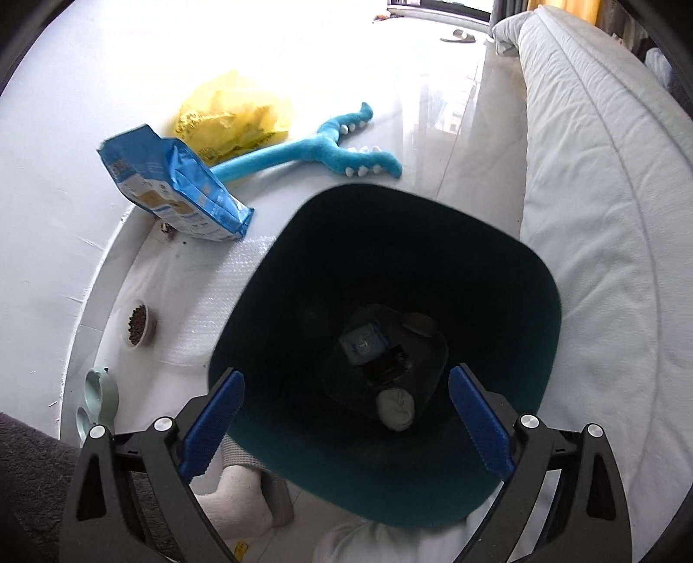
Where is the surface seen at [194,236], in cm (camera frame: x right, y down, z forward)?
(-34.2, -12.7, 52.4)

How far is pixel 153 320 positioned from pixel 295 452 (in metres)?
0.524

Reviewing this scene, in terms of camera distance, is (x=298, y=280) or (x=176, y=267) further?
(x=176, y=267)

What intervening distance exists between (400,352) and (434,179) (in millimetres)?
380

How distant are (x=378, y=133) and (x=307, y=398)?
2.035 ft

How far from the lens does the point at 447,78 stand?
66.7 centimetres

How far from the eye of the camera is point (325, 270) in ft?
0.880

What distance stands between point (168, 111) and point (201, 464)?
82.5 centimetres

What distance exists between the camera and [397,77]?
686mm

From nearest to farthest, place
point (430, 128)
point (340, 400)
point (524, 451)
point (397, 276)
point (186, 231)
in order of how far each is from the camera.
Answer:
point (524, 451) < point (397, 276) < point (340, 400) < point (186, 231) < point (430, 128)

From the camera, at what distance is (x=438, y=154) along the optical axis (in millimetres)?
550

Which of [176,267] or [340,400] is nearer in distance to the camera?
[340,400]

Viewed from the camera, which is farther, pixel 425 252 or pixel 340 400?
pixel 340 400

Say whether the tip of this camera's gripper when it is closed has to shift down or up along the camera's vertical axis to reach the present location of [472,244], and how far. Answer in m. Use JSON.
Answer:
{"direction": "up", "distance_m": 0.073}

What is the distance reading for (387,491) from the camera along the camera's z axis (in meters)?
0.162

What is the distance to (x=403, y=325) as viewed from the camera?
419 millimetres

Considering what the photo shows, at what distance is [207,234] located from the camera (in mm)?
486

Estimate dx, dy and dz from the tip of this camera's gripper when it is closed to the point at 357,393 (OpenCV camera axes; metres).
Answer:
(0.016, 0.119, 0.260)

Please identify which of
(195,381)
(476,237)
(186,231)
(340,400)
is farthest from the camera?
(186,231)

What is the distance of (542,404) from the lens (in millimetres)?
124

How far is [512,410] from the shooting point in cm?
7.2

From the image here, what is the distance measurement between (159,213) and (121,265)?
296 millimetres

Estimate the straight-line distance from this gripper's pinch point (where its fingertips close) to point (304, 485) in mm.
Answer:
93

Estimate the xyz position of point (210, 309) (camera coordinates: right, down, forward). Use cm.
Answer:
(-27.7, 3.5, 49.7)

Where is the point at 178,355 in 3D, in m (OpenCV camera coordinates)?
(-0.357, 0.135, 0.477)

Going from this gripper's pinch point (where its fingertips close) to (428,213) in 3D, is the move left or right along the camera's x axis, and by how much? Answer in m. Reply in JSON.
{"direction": "right", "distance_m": 0.062}

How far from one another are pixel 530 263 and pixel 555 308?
0.038 m
